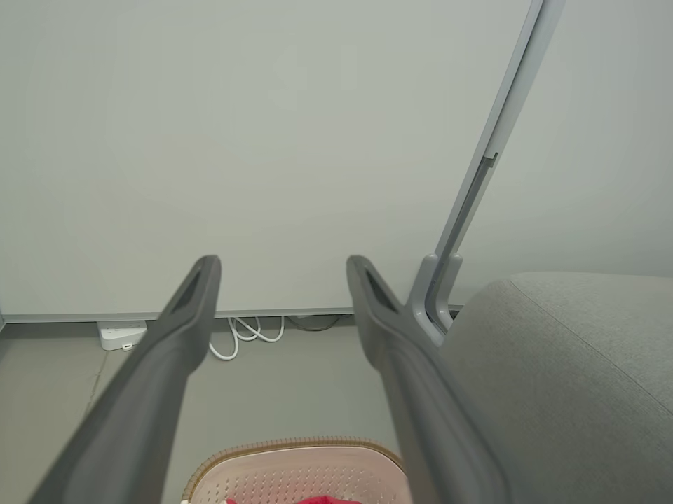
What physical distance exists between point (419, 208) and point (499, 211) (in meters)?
0.229

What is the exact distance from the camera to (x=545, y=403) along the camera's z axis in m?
0.498

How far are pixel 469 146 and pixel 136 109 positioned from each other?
64.5 cm

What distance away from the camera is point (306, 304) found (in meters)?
0.822

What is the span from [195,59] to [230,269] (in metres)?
0.392

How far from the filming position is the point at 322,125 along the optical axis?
61.6cm

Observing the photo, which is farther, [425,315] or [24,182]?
[425,315]

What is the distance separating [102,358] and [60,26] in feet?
1.950

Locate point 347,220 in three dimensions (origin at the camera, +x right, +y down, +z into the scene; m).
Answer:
(0.021, -0.067, 0.739)

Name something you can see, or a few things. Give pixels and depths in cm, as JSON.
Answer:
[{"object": "basket", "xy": [296, 472], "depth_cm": 46.9}, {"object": "seat", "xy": [605, 378], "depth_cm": 44.9}]

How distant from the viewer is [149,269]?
2.086 ft

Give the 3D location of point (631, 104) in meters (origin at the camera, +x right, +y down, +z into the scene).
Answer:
(0.693, -0.347, 0.843)

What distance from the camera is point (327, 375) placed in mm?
769

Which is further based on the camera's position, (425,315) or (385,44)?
(425,315)

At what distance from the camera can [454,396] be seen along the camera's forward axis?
6.5 cm

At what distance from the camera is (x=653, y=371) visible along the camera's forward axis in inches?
17.07

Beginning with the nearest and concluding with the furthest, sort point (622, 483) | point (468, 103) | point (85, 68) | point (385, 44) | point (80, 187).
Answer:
point (622, 483) → point (85, 68) → point (80, 187) → point (385, 44) → point (468, 103)

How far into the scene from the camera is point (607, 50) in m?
0.740
